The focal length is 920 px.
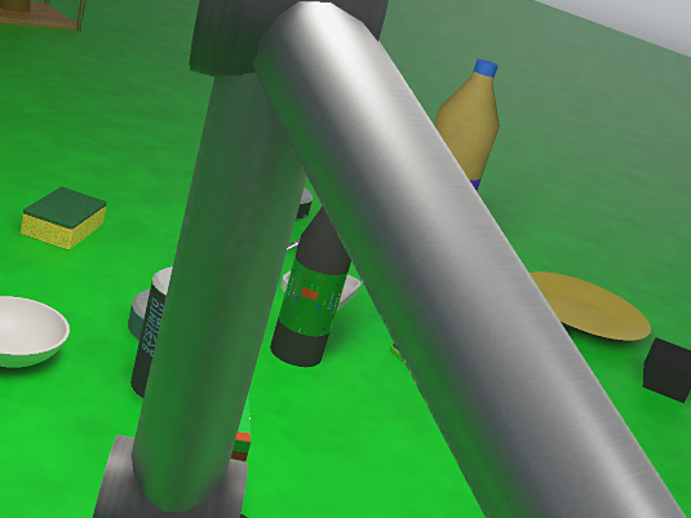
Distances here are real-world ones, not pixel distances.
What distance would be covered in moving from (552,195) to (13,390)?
133.0cm

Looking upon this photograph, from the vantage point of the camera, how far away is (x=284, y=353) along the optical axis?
3.310 feet

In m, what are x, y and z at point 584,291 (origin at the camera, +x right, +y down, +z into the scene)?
(0.367, 0.049, 1.429)

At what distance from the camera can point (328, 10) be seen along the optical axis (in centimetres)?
41.2

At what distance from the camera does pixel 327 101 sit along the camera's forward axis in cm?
38.7

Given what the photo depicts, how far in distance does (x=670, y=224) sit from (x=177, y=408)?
5.445ft

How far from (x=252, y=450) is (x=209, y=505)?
1.036 feet

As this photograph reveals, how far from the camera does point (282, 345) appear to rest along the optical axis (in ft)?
3.309

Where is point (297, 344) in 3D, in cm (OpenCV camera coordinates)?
(-5.2, 9.2, 100.1)

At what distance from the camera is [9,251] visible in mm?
1068

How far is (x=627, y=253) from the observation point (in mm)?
1697

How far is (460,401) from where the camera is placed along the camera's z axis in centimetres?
32.4

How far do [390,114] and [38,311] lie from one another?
64.2 cm

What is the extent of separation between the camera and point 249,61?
0.428 m

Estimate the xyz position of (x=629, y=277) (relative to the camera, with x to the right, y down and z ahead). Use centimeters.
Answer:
(48.3, 3.0, 158.4)

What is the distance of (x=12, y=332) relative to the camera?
90.9cm

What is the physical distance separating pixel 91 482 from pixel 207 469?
26.6cm

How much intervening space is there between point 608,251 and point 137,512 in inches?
51.45
